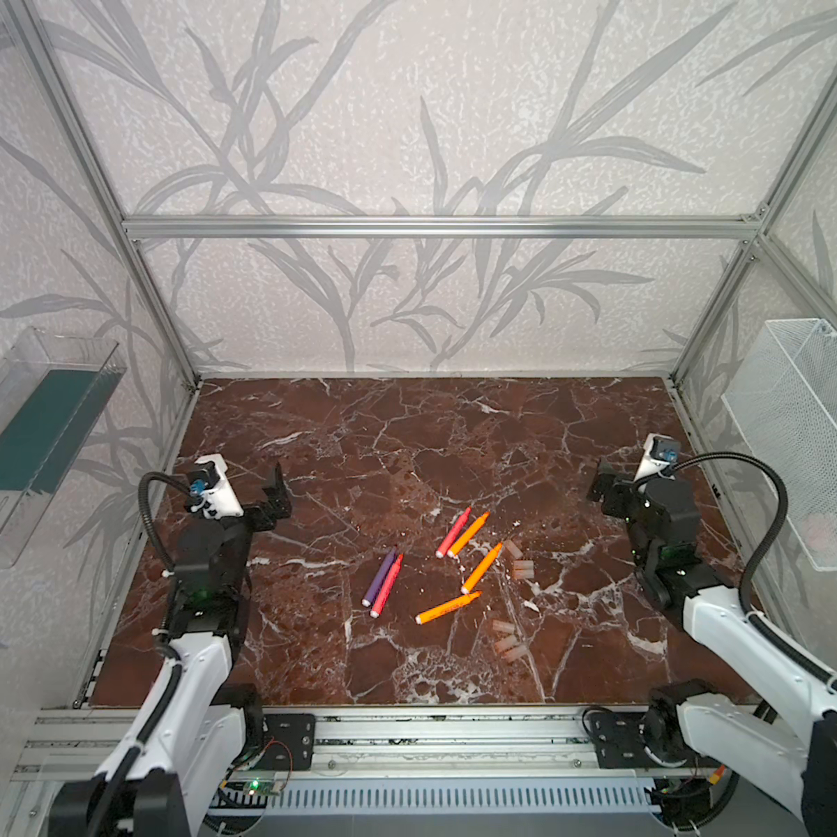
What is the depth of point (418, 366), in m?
1.267
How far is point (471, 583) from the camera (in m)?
0.902
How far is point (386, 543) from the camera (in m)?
0.961
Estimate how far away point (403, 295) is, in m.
1.116
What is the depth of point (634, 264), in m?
1.064
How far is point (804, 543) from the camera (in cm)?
74.4
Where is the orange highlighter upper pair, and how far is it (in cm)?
(453, 550), 94.4 cm
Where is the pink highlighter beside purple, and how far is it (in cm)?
(395, 571), 91.5 cm
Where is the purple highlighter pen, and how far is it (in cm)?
(387, 560), 92.9 cm
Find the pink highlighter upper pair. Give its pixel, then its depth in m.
(466, 512), 0.999 m
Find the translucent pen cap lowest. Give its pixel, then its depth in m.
(508, 644), 0.841 m
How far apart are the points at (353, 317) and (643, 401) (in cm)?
69.7
